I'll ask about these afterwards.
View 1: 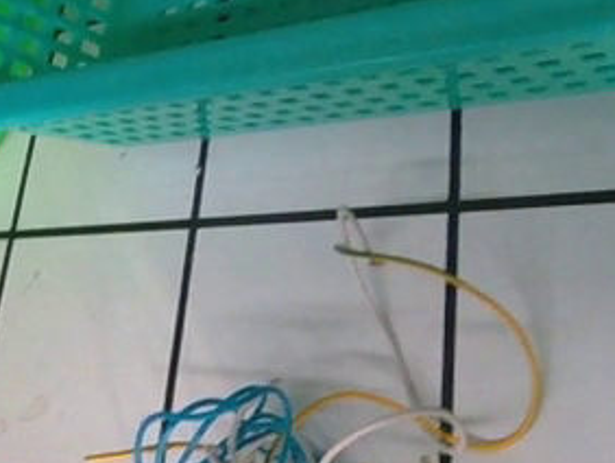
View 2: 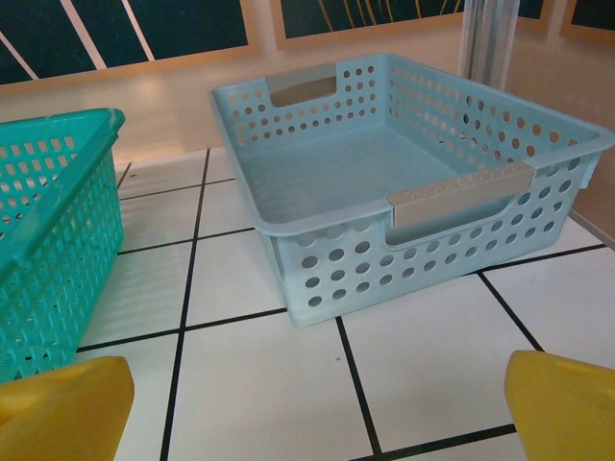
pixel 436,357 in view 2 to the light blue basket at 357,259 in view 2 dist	7 cm.
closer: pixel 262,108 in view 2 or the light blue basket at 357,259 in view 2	The light blue basket at 357,259 in view 2.
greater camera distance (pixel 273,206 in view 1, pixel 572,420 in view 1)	Pixel 273,206 in view 1.
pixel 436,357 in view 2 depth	21 cm.
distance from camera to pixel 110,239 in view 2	29 cm.
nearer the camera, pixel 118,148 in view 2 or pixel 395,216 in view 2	Pixel 395,216 in view 2.
